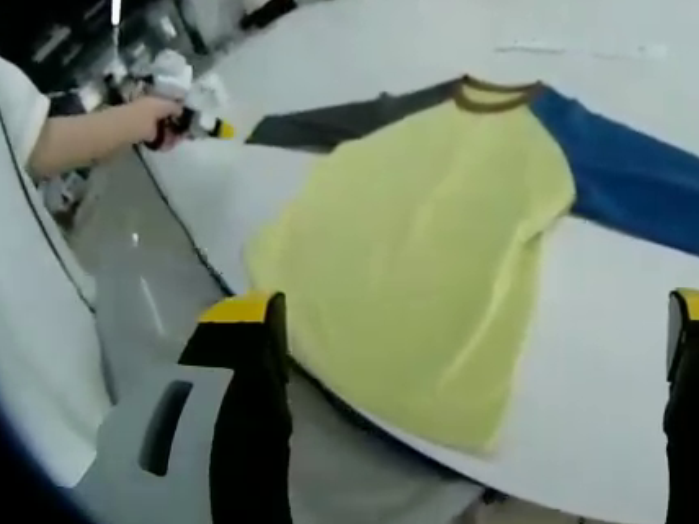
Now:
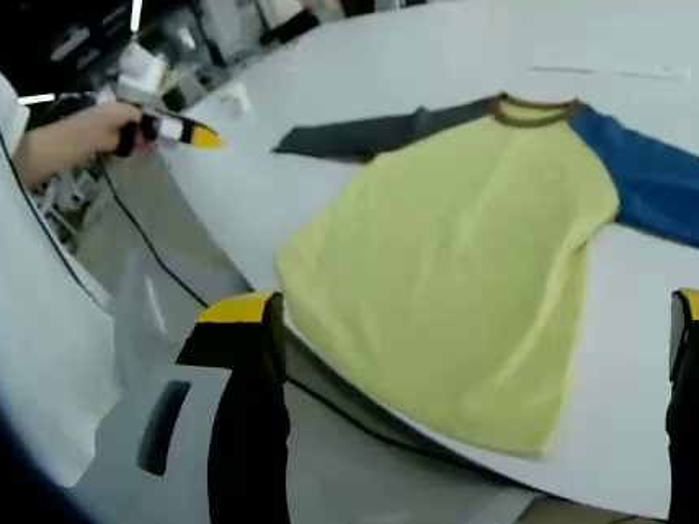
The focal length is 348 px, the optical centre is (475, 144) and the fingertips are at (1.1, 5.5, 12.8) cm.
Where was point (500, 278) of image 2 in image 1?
[452, 271]
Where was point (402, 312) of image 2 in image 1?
[358, 306]
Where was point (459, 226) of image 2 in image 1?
[416, 217]
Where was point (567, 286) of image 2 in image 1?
[517, 281]
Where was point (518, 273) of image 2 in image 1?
[469, 266]
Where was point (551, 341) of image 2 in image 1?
[499, 338]
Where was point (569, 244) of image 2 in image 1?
[520, 236]
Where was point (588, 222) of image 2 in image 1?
[542, 214]
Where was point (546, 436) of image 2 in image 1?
[492, 433]
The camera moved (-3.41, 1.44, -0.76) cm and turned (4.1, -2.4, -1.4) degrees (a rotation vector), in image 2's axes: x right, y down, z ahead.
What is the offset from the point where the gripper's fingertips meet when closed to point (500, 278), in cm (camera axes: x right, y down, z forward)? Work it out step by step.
Match in image 1: (452, 271)
Lens distortion: too large to triangulate
Estimated depth ≈ 29.5 cm
Right of the camera ≈ 2.3 cm
Down from the camera ≈ 12.1 cm
From the fingertips = (right, down, depth) − fingertips = (2.3, 12.1, 29.5) − (1.1, 5.5, 12.8) = (1.2, 6.6, 16.7) cm
Between the fingers? no
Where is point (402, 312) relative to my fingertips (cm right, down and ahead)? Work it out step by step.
Match in image 1: (358, 306)
Lens distortion: too large to triangulate
Estimated depth ≈ 28.8 cm
Right of the camera ≈ -6.7 cm
Down from the camera ≈ 15.5 cm
From the fingertips = (right, down, depth) − fingertips = (-6.7, 15.5, 28.8) − (1.1, 5.5, 12.8) = (-7.8, 10.0, 16.0) cm
Between the fingers? no
